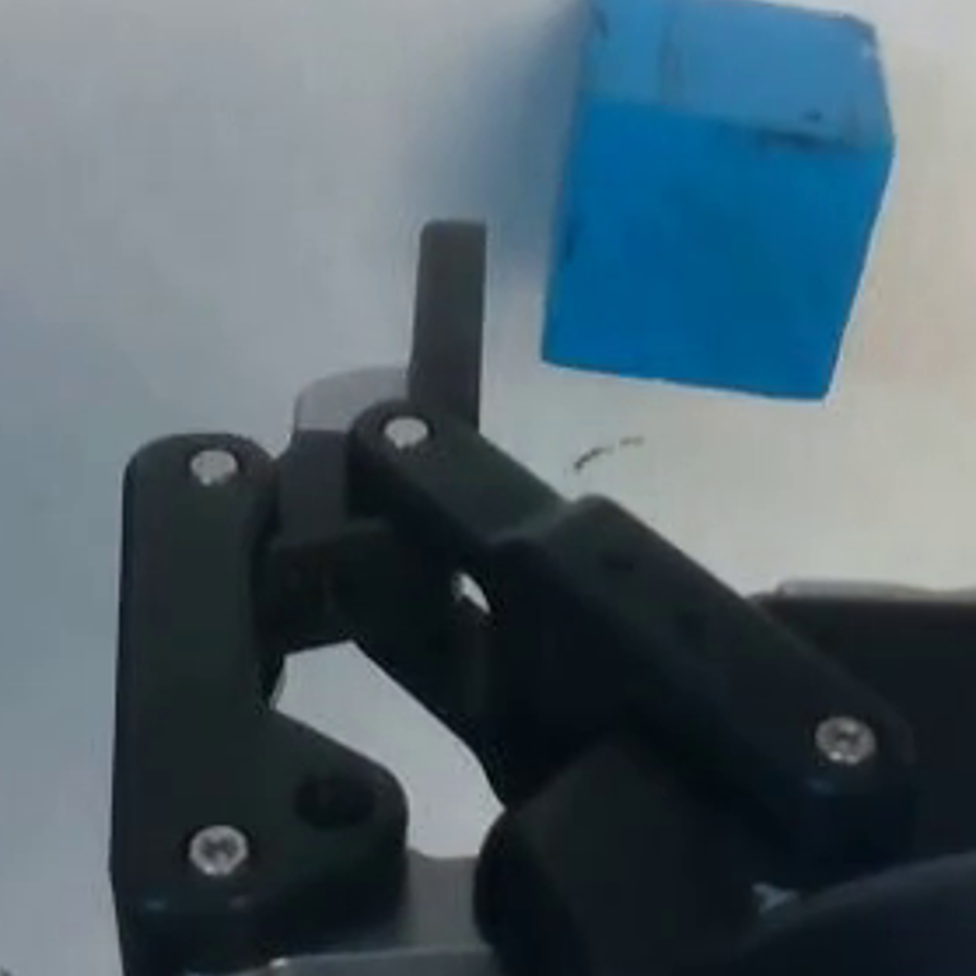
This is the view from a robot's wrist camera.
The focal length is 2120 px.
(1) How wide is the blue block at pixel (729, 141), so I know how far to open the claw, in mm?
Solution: 49 mm
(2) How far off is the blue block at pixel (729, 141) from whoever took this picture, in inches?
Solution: 12.9 in
